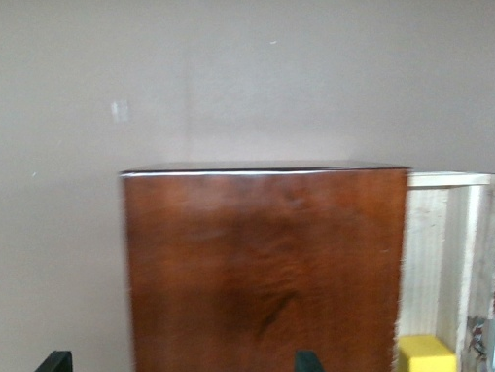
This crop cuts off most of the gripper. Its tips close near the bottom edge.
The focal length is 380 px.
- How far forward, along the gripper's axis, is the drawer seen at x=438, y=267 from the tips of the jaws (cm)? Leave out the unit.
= 27.5
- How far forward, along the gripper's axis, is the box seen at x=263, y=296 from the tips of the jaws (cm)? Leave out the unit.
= 18.9
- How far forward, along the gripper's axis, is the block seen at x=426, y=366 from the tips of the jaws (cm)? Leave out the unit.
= 22.4
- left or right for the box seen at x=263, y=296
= right
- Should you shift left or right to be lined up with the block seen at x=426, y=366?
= right
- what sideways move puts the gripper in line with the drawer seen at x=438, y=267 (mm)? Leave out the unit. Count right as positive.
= +281
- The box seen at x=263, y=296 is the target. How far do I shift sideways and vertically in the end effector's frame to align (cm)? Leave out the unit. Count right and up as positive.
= +6.2, -2.4
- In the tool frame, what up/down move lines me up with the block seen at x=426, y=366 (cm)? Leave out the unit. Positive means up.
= -11.1
